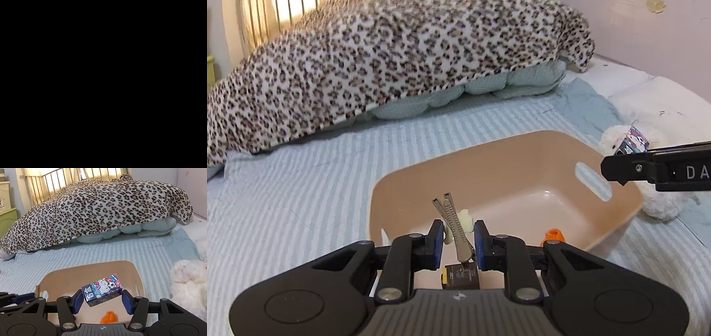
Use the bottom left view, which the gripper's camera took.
From where the picture was taken, the metal bed rail near (x=64, y=175) is about 1.578 m away.
The leopard-print blanket near (x=100, y=209) is at a depth of 0.620 m.
Between the spot at (x=35, y=267) and the white plush toy near (x=196, y=284), the more distant from the lens is the spot at (x=35, y=267).
Between the spot at (x=51, y=286) and the small cartoon-cat box near (x=102, y=290), the one lying at greater depth is the spot at (x=51, y=286).
The z-distance from the camera to the bin near (x=139, y=279) is 0.264 m.
Between the bin near (x=139, y=279) and the leopard-print blanket near (x=100, y=209), the distance is 0.483 m.
From the lens, the spot at (x=85, y=185) is about 0.760 m away.
Measured from the camera, the closer of the spot at (x=38, y=179) and the spot at (x=49, y=216) is the spot at (x=49, y=216).
